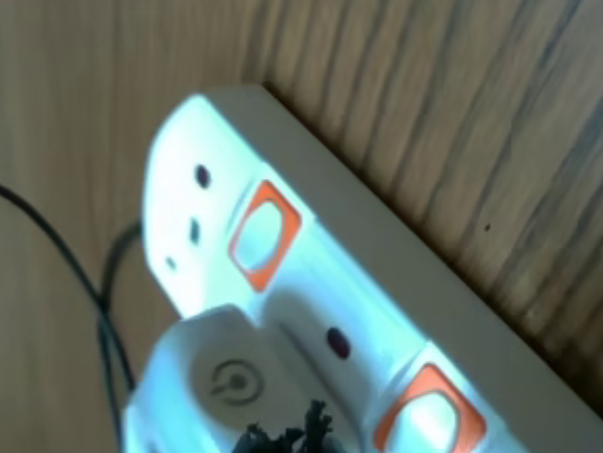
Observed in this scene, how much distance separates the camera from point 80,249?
0.37 meters

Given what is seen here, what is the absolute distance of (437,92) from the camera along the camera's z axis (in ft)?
0.42

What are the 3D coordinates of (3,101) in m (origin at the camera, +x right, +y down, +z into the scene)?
(-0.189, -0.079, 0.428)

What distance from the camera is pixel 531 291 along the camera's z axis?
123 mm

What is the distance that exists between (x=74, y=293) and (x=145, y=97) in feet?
0.66

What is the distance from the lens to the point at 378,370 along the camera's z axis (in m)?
0.13

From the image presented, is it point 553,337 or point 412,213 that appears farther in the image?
point 412,213

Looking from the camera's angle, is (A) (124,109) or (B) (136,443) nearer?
(B) (136,443)

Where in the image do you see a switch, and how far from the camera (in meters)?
(426,426), 0.119 meters

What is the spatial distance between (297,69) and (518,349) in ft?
0.27

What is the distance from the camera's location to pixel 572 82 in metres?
0.10

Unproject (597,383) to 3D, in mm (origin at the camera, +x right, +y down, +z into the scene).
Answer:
(51, 27, 116)

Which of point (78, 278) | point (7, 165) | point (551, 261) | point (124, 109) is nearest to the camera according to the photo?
point (551, 261)

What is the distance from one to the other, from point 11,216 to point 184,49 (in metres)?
0.35

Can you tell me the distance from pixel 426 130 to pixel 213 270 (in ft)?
0.22

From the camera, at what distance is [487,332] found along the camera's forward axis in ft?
0.41

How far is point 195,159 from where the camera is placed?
0.17m

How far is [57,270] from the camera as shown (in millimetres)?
426
